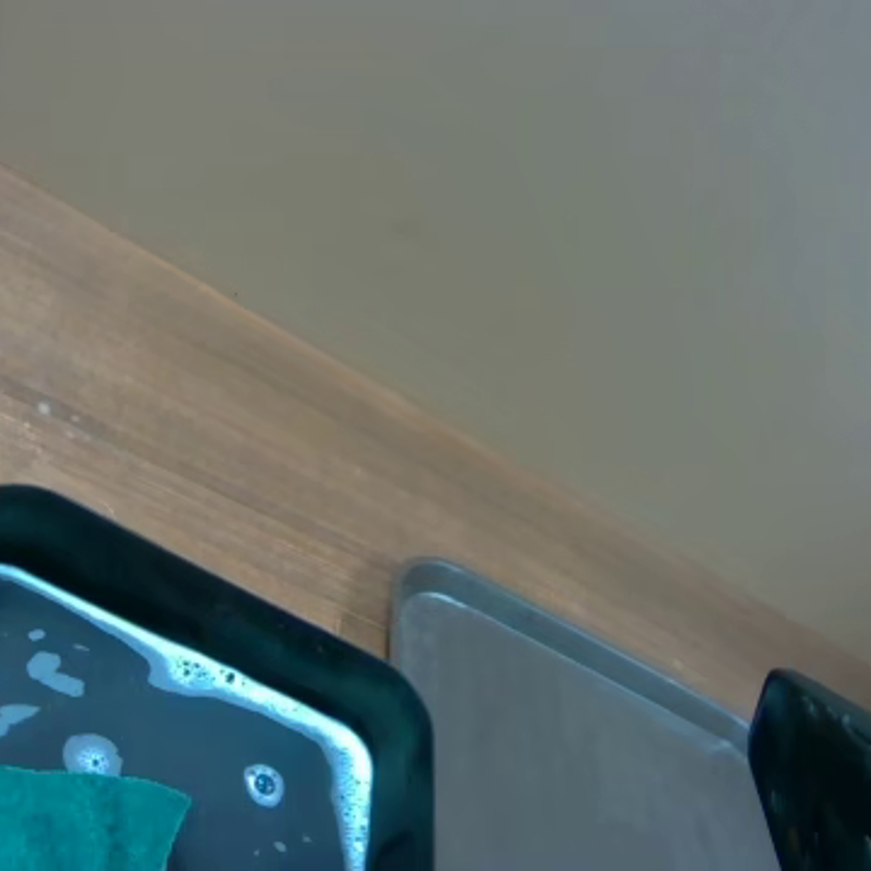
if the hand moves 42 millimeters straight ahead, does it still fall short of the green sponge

yes

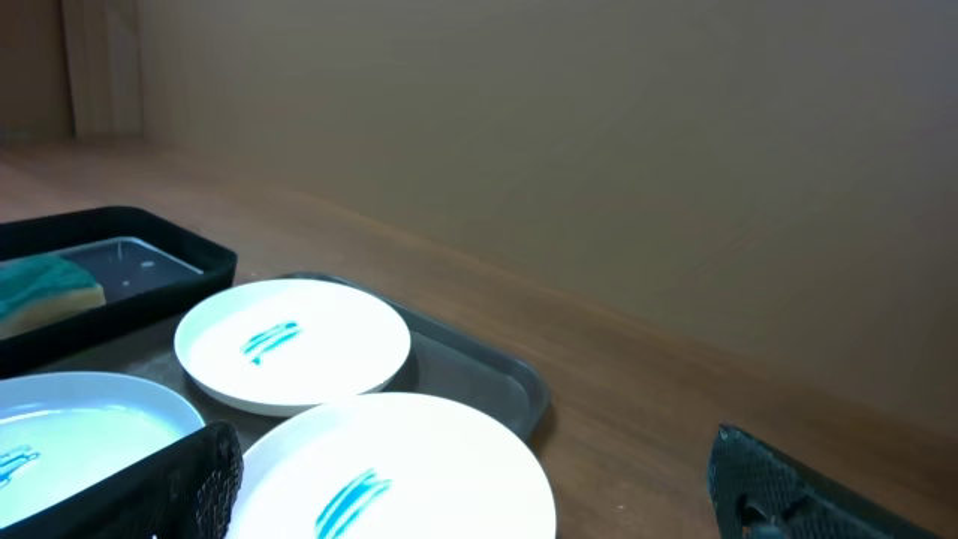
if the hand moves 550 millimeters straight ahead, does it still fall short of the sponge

no

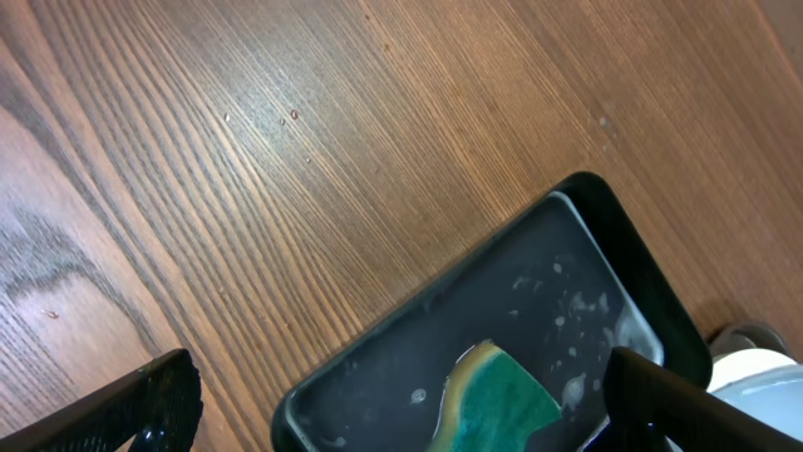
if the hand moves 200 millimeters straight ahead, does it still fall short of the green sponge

no

